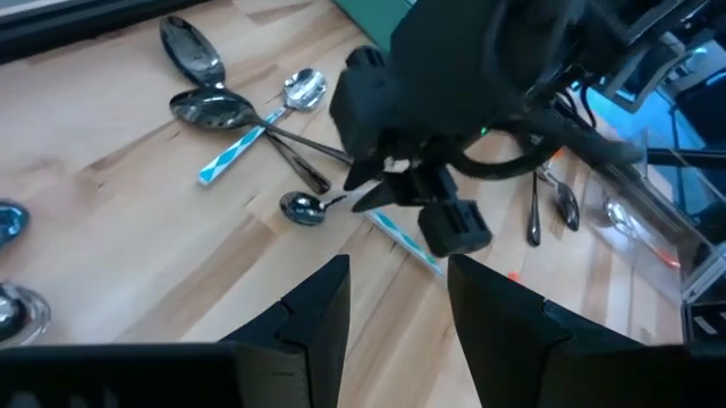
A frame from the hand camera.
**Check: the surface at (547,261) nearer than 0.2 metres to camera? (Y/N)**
N

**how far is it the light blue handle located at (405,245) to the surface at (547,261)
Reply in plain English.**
Around 0.206 metres, point to point.

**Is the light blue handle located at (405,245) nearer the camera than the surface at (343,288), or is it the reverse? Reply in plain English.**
The surface at (343,288) is closest.

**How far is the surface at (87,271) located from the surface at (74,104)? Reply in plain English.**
roughly 0.131 metres

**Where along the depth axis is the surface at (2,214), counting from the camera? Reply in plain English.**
The depth is 0.218 metres.

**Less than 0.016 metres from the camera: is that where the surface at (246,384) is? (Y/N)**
N

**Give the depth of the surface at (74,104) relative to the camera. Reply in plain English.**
0.271 metres.

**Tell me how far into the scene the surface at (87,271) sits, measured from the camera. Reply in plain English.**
That's 0.229 metres.

